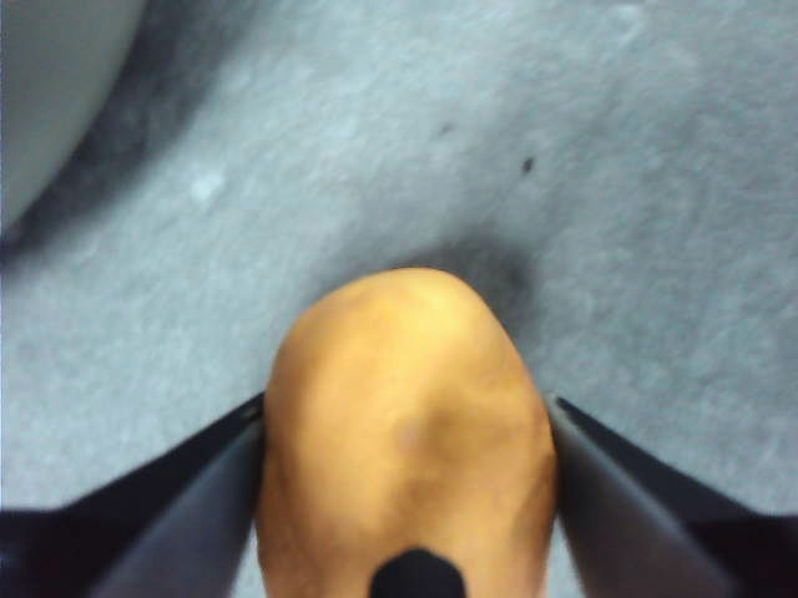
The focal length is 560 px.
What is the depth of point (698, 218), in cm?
15.3
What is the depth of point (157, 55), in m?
0.156
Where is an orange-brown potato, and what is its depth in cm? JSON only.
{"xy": [408, 432], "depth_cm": 8.9}
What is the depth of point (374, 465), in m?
0.087
